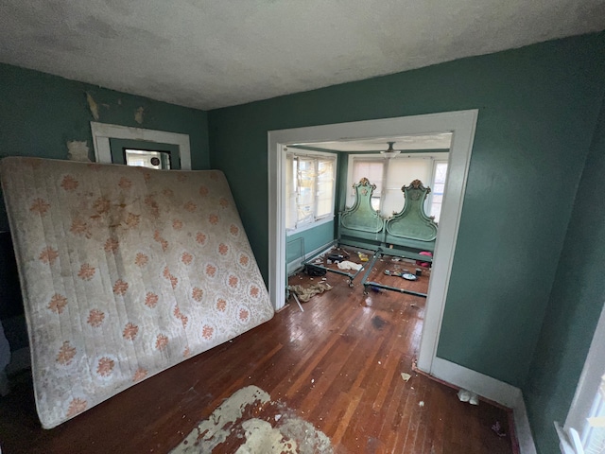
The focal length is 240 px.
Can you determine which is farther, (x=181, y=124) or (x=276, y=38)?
(x=181, y=124)

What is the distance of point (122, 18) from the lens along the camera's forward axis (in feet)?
3.45

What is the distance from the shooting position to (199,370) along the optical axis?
6.22 feet

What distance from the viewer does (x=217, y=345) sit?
7.09 ft

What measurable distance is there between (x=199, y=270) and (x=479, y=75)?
96.9 inches

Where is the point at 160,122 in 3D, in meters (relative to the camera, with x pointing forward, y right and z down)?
(2.37, -1.41, -1.03)

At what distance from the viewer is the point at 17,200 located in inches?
60.7

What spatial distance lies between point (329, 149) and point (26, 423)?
15.2ft

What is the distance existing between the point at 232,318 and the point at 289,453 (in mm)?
1168

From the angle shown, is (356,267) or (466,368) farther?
(356,267)

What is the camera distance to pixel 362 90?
1.76 metres

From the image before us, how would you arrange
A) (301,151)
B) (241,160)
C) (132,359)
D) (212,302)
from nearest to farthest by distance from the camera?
(132,359) → (212,302) → (241,160) → (301,151)

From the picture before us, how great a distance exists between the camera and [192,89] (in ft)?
6.49

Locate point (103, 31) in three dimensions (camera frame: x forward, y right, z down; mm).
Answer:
(1154, -959, -941)

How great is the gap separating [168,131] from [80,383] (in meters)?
2.17

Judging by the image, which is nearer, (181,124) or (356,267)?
(181,124)

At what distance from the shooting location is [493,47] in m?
1.28

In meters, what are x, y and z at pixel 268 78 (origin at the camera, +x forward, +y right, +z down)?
(1.73, -0.24, -1.08)

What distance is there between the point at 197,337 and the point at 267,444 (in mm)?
1006

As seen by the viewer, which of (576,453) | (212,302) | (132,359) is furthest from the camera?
(212,302)

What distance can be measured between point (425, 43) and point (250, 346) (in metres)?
2.49

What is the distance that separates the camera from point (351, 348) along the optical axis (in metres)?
2.17

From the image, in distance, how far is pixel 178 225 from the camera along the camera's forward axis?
2.15 m
